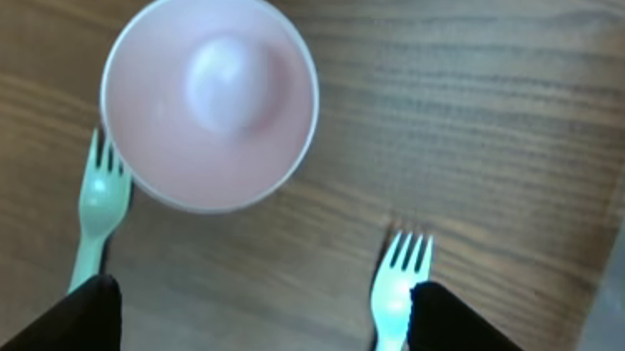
Prompt: Going 360 millimetres along the direction the fingers point: short of the teal fork located at column 106, row 183 still? (yes/no)
Response: No.

Prompt: How far should the end effector advance along its axis to be level with the white handle located at column 391, row 350? [mm]
Response: 119 millimetres.

Prompt: Estimate the left/right move needed to align the gripper with the white handle located at column 391, row 350. [mm]
Response: Right by 62 millimetres.

Prompt: Is the target, the teal fork located at column 106, row 183, left or right of where the fingers are?
Response: Left.

